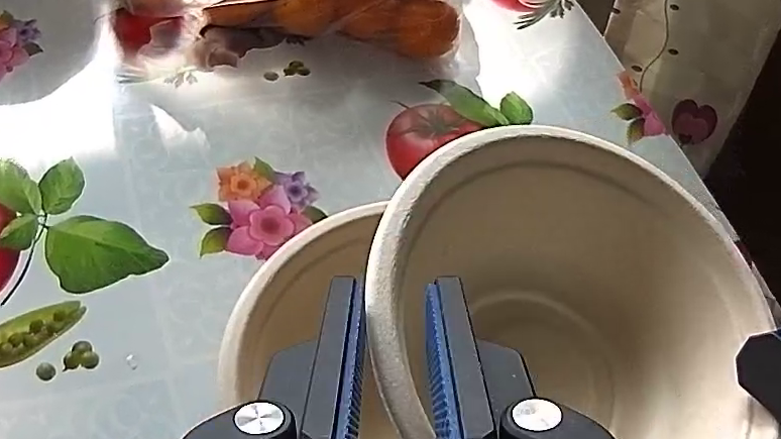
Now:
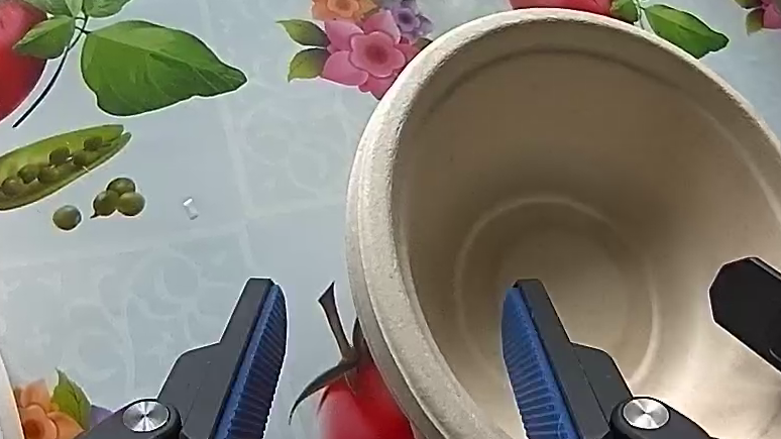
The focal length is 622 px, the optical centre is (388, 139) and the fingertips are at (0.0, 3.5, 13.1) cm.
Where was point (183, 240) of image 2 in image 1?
[127, 385]
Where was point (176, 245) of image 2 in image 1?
[122, 389]
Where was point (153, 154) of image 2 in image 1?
[103, 322]
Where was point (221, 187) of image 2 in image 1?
[152, 344]
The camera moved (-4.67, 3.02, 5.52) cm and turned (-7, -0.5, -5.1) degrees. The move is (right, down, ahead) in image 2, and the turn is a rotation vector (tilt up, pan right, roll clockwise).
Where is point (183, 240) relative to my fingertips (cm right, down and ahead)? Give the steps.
Match in image 1: (127, 385)
Lens distortion: too large to triangulate
Depth: about 15.9 cm
Right of the camera: about -5.5 cm
Down from the camera: about 2.7 cm
From the fingertips = (right, down, depth) - fingertips = (-5.5, 2.7, 15.9) - (0.0, 3.5, 13.1) = (-5.5, -0.8, 2.8) cm
Between the fingers? no
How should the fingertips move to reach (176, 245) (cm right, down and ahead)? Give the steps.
Match in image 1: (122, 389)
Lens distortion: too large to triangulate
Depth: about 15.8 cm
Right of the camera: about -5.7 cm
Down from the camera: about 2.8 cm
From the fingertips = (right, down, depth) - fingertips = (-5.7, 2.8, 15.8) - (0.0, 3.5, 13.1) = (-5.7, -0.7, 2.7) cm
Between the fingers? no
